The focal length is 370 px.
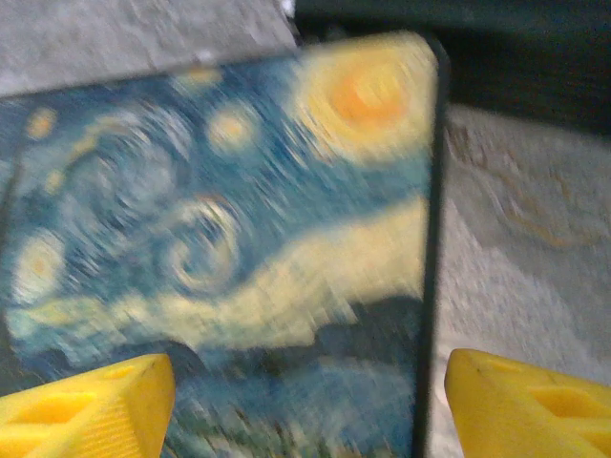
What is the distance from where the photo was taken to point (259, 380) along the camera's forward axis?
0.364ft

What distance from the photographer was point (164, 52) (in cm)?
30.8

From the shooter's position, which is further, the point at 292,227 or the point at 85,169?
the point at 85,169

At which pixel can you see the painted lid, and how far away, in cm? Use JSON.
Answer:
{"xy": [220, 239], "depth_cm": 12.8}

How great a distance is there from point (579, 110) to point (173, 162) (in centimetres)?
16.4

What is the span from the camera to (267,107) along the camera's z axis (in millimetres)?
133

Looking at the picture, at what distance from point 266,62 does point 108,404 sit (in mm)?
120

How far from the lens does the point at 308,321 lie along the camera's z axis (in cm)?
10.9

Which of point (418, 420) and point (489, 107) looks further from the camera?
point (489, 107)

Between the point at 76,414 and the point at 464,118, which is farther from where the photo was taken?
the point at 464,118

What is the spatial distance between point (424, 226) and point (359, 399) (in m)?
0.049

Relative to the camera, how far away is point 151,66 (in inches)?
12.21

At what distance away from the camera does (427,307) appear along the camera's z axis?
0.321ft

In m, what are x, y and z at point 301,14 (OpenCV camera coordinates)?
(-0.003, -0.097, 0.167)

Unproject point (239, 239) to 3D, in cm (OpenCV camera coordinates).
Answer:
(-2.3, 0.4, 12.5)

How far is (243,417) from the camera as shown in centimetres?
11.0

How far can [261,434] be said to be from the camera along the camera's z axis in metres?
0.107

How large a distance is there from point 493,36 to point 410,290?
0.103 m
